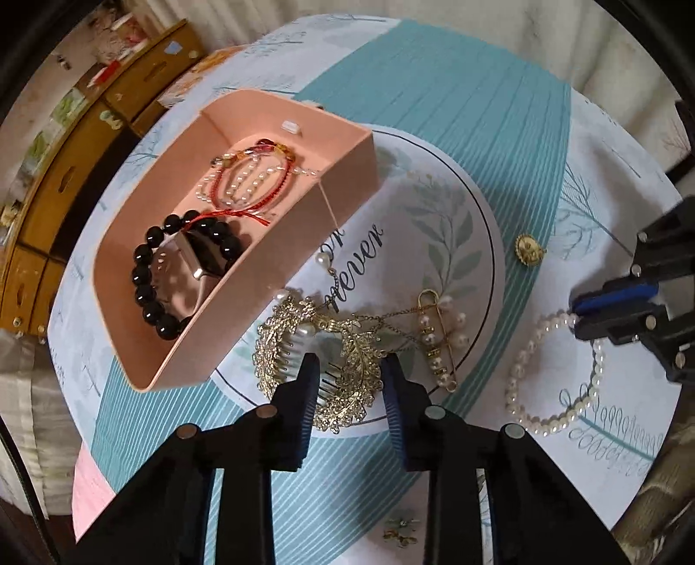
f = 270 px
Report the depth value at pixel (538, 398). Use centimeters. 11.3 centimeters
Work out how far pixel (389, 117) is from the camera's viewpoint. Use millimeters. 167 millimeters
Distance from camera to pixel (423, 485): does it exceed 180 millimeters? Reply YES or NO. NO
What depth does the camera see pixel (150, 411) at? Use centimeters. 14.7 centimeters
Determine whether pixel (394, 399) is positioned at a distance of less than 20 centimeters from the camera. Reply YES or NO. YES
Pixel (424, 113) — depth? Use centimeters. 16.4 centimeters
